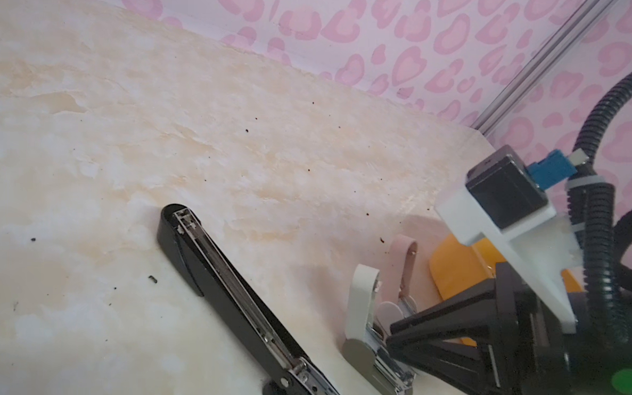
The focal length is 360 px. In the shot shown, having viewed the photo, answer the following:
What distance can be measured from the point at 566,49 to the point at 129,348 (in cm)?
96.4

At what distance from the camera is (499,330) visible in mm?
212

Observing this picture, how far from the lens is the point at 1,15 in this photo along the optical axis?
0.337 metres

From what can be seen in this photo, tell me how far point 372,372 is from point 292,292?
8.6 cm

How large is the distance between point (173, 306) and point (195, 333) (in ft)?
0.077

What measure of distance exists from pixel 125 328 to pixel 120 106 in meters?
0.221

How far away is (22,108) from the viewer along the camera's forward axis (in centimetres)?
27.6

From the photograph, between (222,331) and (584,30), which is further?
(584,30)

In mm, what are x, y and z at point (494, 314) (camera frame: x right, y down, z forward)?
(102, 65, 220)

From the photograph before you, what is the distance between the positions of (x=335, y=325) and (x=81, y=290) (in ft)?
0.641

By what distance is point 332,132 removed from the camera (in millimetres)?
533

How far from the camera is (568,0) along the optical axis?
79.4cm

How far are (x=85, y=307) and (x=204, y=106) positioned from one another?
266 millimetres

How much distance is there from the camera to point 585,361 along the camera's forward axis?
200 mm

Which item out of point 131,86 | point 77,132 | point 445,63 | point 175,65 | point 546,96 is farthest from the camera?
point 546,96

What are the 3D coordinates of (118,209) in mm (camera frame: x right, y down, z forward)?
(-156, 9, 262)

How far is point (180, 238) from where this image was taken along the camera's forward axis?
0.245 metres

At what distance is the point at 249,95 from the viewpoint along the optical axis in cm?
48.4

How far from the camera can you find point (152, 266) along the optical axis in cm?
24.6

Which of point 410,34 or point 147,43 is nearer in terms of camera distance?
point 147,43

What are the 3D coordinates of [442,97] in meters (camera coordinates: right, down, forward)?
(0.268, -0.202, 0.852)

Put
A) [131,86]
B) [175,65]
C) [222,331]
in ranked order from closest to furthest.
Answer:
[222,331] → [131,86] → [175,65]

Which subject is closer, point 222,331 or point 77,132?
point 222,331
